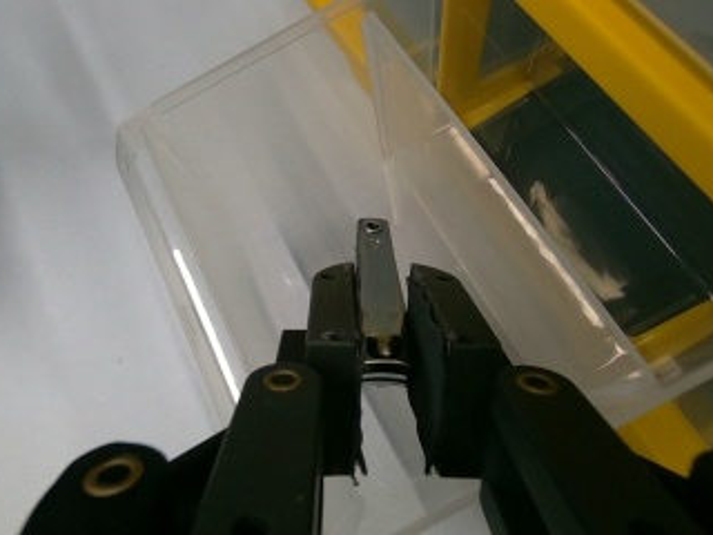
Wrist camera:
How far off is the spot at (308, 70) from whoever took this picture? Measure in cm.

24.7

What depth would a depth sensor at the camera report for the spot at (651, 426)? Measure in cm.

15.9

Distance from camera to the spot at (219, 261) minus distance to the spot at (520, 458): what is it? Measure in cm.

15.7

Is the spot at (674, 121) located more distant from the camera compared to the spot at (669, 295)? Reply YES or NO.

NO

Say the depth of the spot at (665, 226). Measure in cm.

19.0

